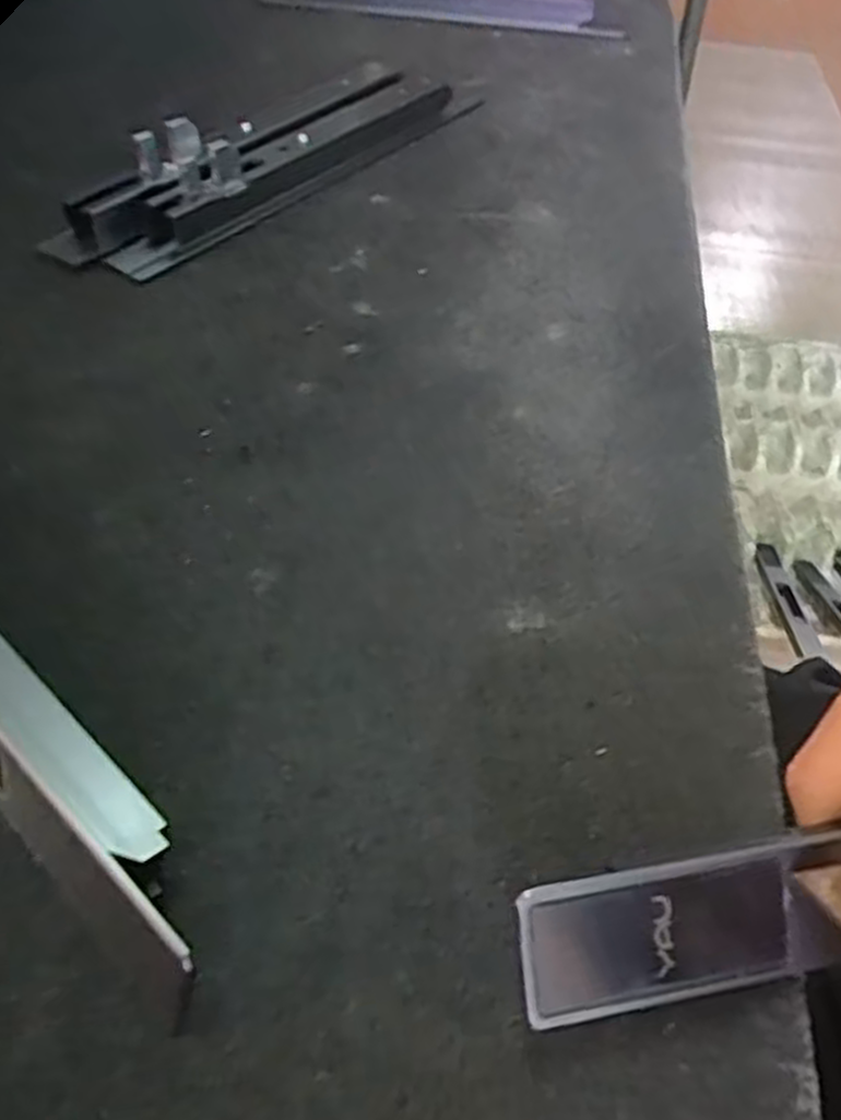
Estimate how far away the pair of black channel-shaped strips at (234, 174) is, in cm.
36.3
